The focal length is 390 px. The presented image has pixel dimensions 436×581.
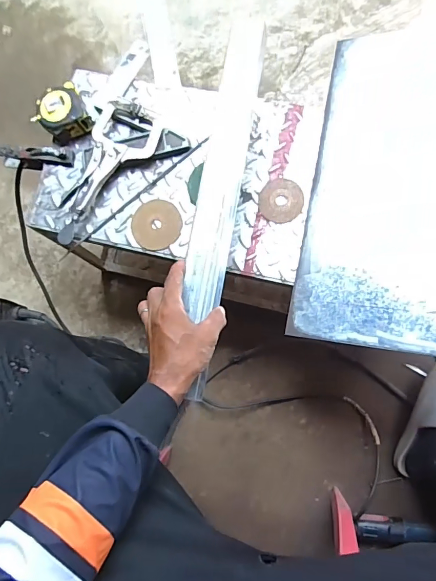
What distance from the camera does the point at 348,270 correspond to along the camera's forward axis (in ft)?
1.93

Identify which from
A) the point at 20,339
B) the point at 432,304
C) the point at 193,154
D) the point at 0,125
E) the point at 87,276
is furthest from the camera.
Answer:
the point at 0,125

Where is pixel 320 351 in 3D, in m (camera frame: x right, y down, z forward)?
(0.235, 0.142, 0.876)

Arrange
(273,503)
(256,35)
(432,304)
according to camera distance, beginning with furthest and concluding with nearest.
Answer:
(273,503) > (256,35) > (432,304)

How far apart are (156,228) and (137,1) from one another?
2.787ft

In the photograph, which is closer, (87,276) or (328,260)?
(328,260)

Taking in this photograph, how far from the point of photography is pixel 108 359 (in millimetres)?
594

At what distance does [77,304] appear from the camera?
0.99m

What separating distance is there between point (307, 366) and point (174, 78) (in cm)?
62.5

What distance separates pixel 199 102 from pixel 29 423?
1.895ft

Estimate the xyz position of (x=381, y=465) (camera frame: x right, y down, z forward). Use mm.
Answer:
(346, 371, 781)

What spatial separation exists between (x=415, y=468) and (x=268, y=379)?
0.36 metres

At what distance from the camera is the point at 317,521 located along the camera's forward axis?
0.80m

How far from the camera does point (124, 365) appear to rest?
629 mm

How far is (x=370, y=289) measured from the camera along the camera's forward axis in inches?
22.31

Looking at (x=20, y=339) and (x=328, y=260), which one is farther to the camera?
(x=328, y=260)

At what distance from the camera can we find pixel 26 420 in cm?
40.0

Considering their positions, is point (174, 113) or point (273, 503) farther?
point (273, 503)

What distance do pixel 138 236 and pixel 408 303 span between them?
0.43 meters

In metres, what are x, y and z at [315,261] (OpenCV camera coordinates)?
(0.153, -0.043, 0.618)

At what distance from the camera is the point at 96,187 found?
27.38 inches

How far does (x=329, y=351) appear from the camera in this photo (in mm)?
874

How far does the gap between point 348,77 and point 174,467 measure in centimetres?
83.8
